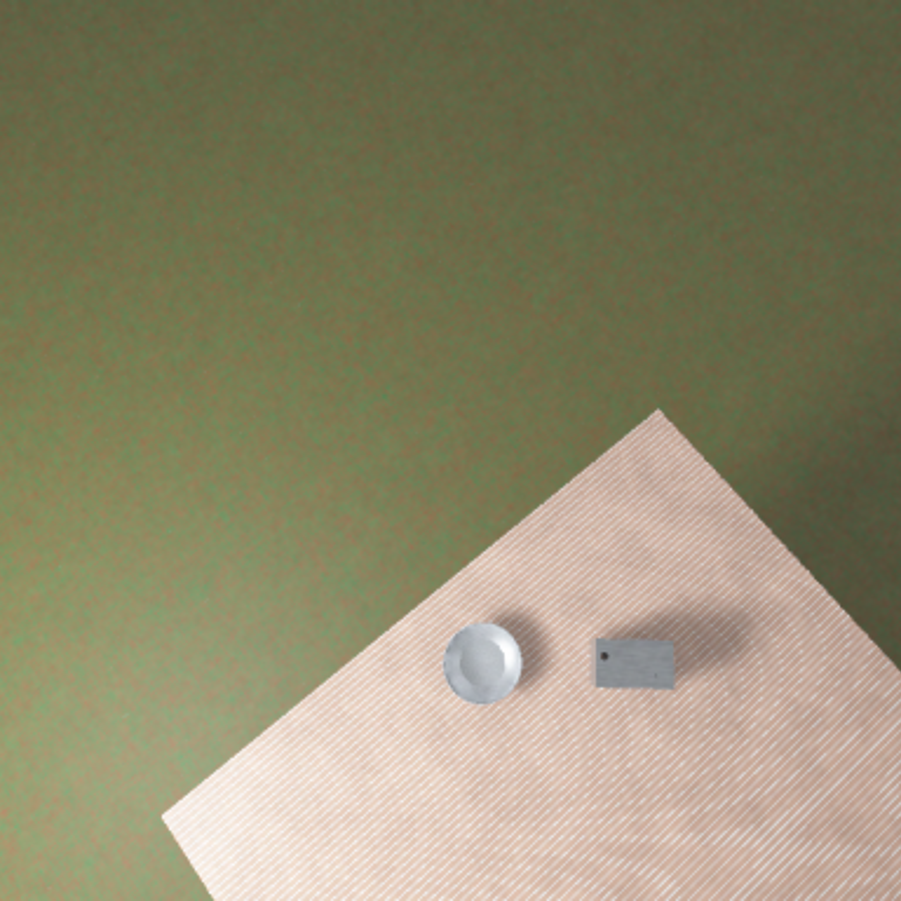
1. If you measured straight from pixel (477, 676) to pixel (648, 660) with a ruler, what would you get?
23.3 centimeters
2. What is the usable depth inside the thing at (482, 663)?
2.5 centimeters
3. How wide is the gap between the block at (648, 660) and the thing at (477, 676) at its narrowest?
9.4 centimeters
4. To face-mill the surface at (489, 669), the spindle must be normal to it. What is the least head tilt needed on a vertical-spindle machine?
1 degree
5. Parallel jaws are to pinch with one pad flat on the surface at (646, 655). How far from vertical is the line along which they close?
0 degrees
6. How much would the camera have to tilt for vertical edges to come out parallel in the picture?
74 degrees
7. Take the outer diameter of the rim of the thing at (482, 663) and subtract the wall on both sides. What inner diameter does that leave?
10.3 centimeters
